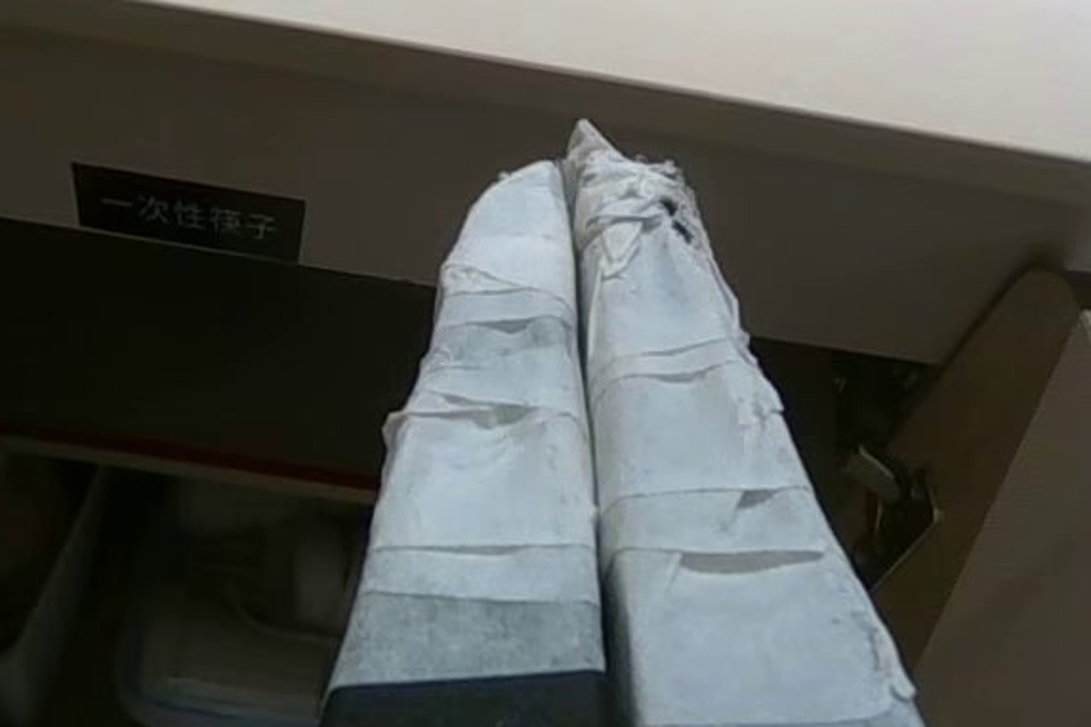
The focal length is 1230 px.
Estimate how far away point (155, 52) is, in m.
0.304
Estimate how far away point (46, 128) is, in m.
0.329
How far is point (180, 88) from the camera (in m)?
0.312
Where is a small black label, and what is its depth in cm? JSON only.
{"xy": [187, 210], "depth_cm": 35.2}
